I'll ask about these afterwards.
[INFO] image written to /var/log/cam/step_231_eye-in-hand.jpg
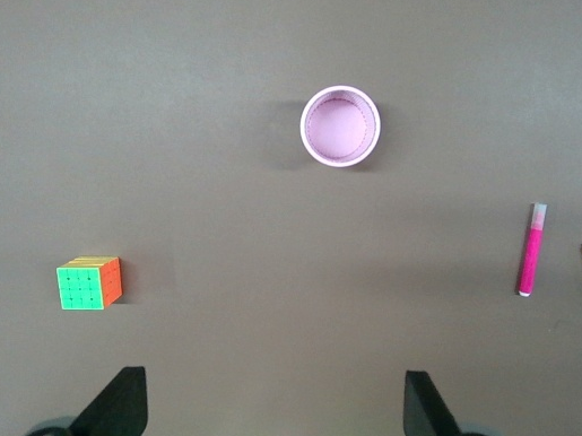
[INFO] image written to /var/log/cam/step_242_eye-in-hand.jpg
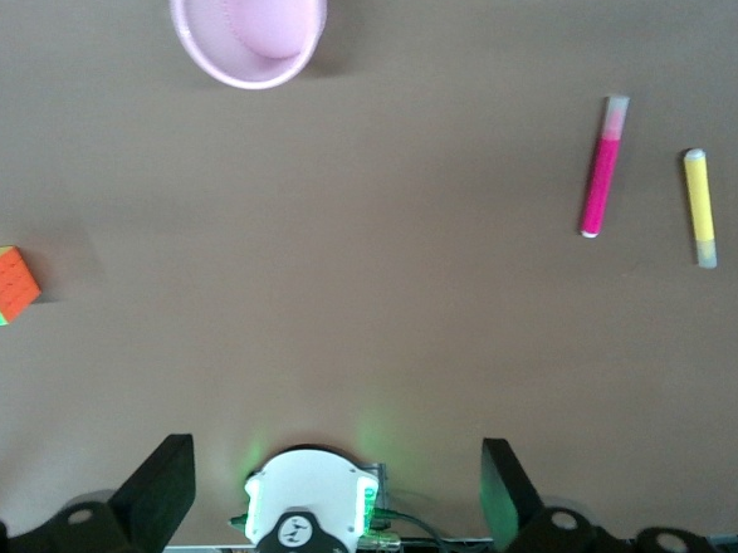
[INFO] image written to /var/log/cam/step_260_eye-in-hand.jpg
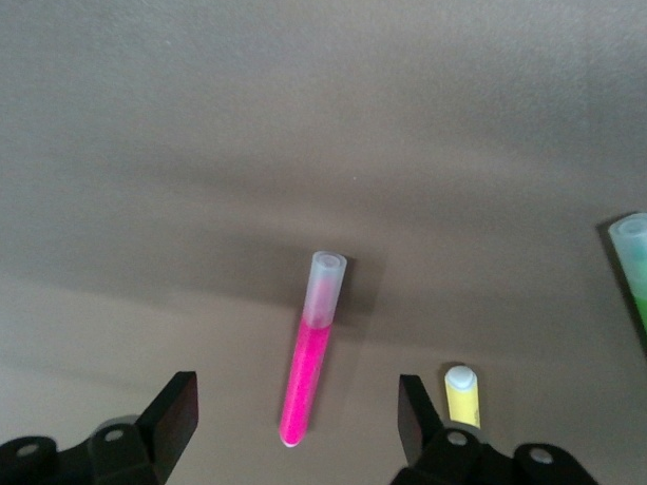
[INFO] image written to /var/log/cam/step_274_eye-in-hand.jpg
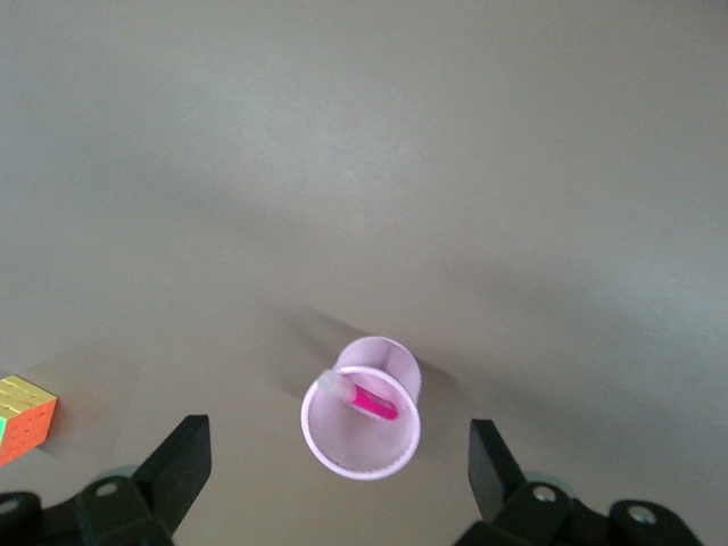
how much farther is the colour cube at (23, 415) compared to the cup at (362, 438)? About 67 mm
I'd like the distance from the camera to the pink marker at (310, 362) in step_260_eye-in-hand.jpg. About 211 mm
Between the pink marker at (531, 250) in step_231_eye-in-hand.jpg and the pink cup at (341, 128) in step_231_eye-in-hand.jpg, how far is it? About 312 mm
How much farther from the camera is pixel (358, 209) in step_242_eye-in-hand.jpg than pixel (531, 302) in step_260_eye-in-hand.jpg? 286 mm
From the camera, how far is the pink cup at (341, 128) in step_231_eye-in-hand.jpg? About 580 mm
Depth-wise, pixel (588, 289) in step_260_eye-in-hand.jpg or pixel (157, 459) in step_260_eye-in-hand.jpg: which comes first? Pixel (157, 459) in step_260_eye-in-hand.jpg
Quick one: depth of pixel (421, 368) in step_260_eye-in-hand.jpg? About 213 mm
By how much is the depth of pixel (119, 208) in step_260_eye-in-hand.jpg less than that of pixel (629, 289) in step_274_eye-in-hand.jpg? 182 mm
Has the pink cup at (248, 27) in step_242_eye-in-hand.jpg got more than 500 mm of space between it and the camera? No
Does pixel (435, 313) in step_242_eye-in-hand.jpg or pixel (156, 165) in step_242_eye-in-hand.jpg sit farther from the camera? Pixel (435, 313) in step_242_eye-in-hand.jpg
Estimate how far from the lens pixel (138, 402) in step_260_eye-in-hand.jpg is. About 254 mm
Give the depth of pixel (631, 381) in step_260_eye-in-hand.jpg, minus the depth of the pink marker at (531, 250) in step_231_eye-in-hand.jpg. -394 mm
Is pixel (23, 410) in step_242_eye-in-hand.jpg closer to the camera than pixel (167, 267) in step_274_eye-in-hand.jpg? No
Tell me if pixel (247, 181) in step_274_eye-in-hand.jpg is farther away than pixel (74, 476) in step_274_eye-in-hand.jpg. No
